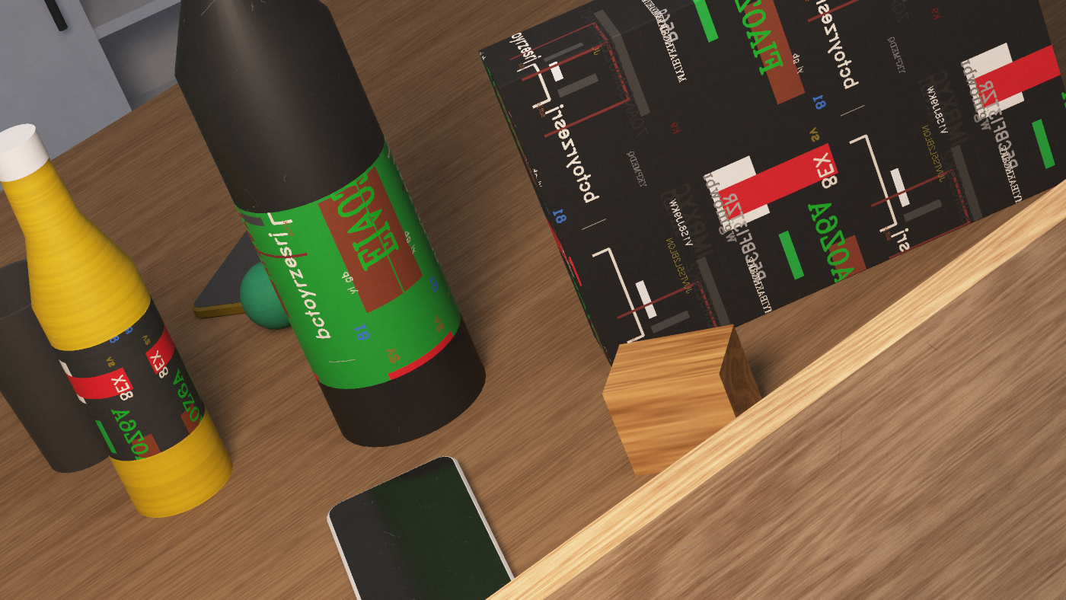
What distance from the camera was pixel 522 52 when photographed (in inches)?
58.30

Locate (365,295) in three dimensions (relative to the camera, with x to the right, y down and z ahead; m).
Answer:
(-0.089, -0.003, 1.520)

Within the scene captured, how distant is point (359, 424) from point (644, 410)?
20.4cm

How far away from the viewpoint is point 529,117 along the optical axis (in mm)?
1466

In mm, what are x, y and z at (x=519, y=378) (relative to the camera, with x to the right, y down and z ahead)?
(-7, 44, 1580)

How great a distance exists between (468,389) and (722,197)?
182 millimetres

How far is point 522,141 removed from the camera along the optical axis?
147.0cm

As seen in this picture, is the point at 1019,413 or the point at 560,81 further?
the point at 560,81

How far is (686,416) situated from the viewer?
4.682 feet

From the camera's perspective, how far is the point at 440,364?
1.554 meters

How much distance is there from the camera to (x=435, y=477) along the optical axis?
59.31 inches

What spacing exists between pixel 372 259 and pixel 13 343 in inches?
9.34

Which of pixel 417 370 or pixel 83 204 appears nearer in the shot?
pixel 417 370

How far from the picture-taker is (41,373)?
1.630 m

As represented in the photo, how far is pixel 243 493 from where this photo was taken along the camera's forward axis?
1.580m

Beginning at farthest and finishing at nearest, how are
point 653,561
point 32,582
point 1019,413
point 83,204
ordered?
point 83,204
point 32,582
point 1019,413
point 653,561

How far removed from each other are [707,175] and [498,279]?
22.3 cm

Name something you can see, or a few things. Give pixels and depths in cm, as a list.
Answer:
- block [677, 394]: 142.0 cm
